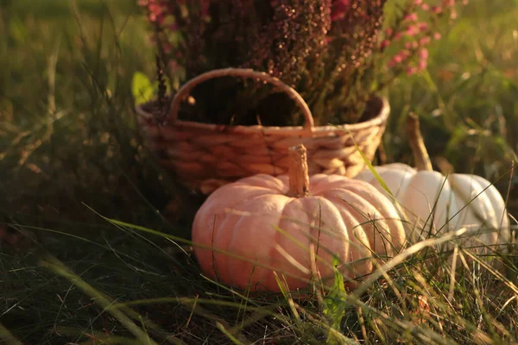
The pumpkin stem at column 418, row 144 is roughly 1.4 cm across.
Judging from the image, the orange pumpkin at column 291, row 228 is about 17.4 cm long.
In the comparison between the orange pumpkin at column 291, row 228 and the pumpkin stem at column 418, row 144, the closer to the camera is the orange pumpkin.
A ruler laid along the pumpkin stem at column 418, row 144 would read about 5.8 cm.
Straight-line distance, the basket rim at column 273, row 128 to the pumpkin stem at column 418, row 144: 15.8 cm.
